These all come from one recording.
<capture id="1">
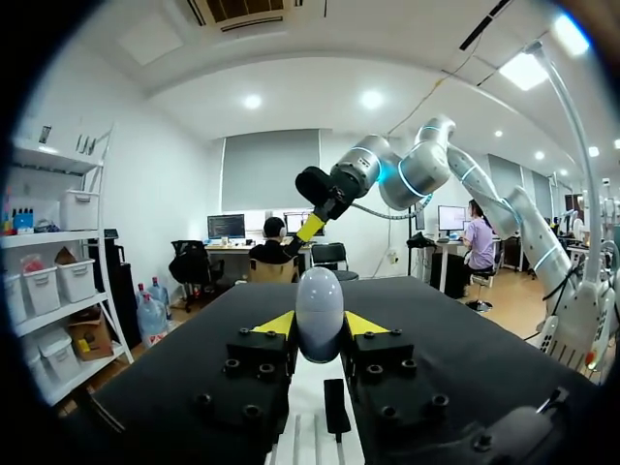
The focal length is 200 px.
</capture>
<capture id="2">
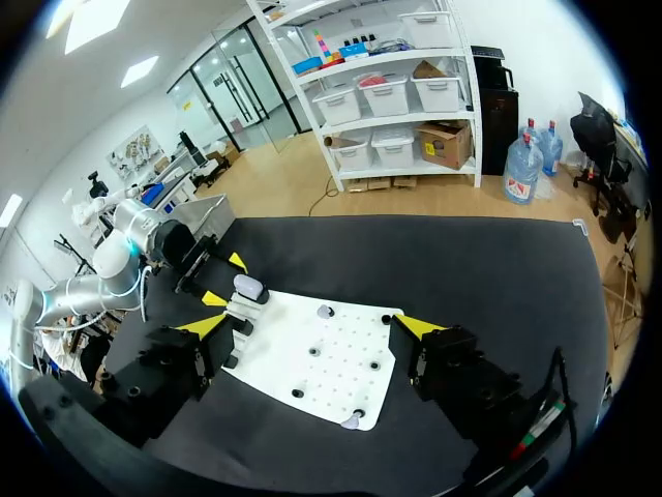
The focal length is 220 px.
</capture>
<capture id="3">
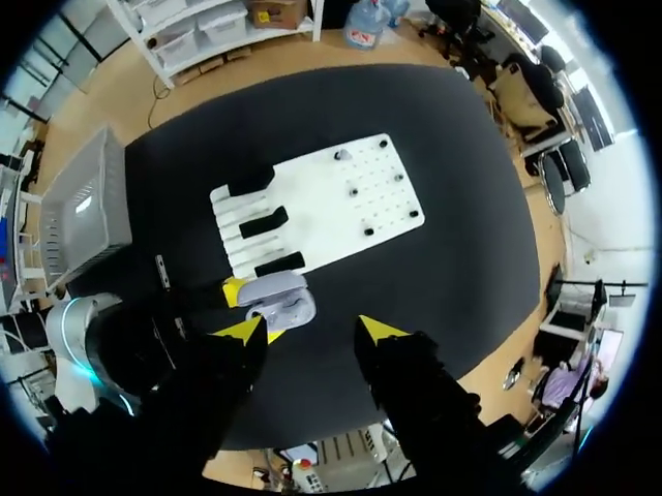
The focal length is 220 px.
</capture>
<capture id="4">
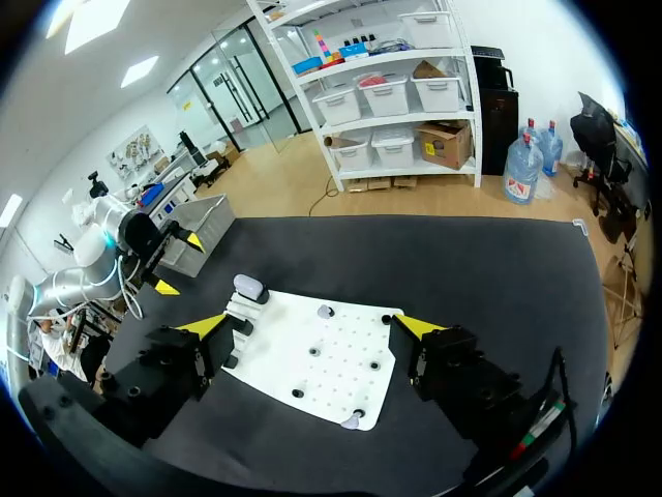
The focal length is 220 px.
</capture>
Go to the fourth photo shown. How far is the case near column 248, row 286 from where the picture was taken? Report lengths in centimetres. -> about 31 centimeters
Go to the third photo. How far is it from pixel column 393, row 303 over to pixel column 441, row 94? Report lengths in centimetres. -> about 45 centimeters
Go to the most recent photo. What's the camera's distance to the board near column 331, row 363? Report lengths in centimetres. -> about 24 centimeters
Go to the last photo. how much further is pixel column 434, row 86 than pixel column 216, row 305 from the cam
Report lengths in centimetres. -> about 49 centimeters
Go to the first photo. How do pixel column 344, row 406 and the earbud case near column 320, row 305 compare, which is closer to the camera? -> the earbud case near column 320, row 305
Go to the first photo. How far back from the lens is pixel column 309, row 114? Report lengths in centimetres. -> about 241 centimeters
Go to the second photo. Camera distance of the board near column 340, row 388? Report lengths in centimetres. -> about 22 centimeters
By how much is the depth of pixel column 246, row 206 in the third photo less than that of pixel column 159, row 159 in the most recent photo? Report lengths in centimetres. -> 316 centimeters
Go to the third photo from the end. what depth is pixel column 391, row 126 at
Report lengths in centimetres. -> about 149 centimeters
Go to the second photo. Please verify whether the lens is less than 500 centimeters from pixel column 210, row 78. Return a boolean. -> true
